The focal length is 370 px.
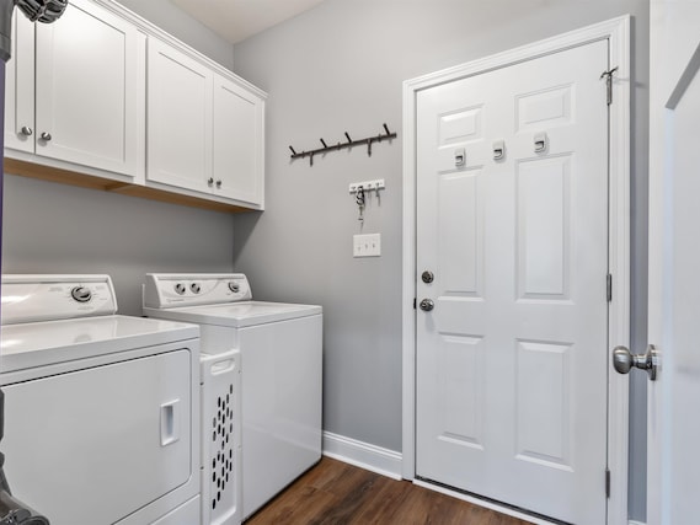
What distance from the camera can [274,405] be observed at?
1738mm

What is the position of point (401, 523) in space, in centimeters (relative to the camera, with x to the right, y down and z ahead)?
(22, 113, 160)

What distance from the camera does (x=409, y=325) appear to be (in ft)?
6.29

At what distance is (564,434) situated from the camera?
1.59m

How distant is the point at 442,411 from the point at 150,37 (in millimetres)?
2335

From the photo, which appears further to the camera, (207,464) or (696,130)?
(207,464)

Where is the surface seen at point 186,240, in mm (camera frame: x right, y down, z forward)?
(-1038, -140, 2272)

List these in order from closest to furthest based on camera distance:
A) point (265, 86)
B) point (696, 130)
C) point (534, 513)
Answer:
point (696, 130), point (534, 513), point (265, 86)

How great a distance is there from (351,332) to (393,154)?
102 cm

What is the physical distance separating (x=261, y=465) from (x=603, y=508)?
4.68ft

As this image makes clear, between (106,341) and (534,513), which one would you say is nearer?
(106,341)

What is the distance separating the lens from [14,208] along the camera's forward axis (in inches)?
60.2

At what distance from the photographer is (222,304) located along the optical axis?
218 centimetres

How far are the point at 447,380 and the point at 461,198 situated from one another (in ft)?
2.95

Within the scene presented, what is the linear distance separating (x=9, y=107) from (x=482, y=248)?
6.53 feet

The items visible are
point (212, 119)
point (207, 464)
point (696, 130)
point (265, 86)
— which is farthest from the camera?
point (265, 86)

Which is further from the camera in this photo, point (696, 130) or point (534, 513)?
point (534, 513)

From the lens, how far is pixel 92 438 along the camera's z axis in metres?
1.03

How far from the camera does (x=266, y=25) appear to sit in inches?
95.0

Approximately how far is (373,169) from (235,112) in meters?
0.94

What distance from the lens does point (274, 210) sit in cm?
240

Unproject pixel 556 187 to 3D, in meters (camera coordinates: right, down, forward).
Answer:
(0.88, -0.32, 1.61)

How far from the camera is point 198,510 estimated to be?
136 cm
